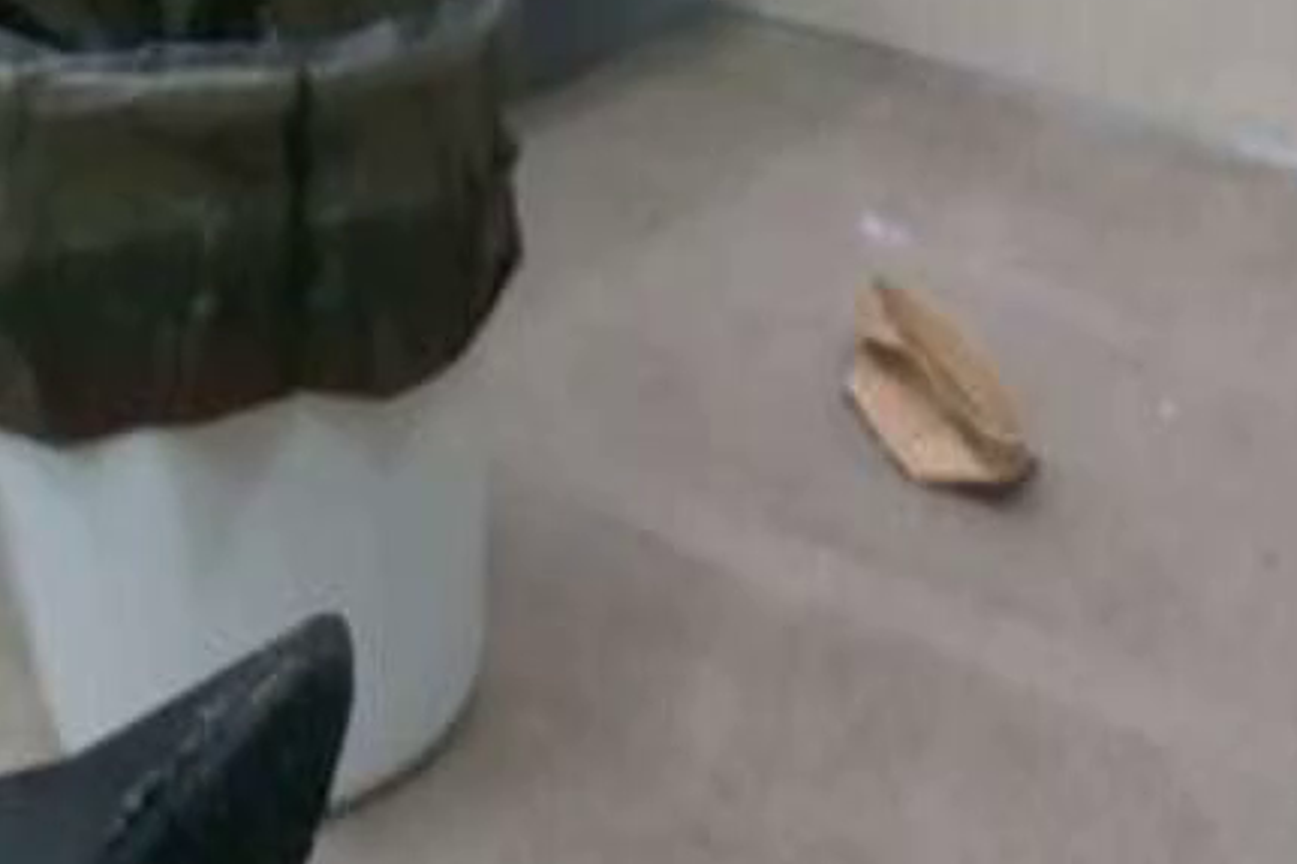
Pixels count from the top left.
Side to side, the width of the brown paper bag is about 9 centimeters.
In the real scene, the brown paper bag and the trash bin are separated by 54 centimeters, point to point.
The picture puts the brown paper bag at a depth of 99 centimeters.
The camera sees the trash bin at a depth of 54 centimeters.
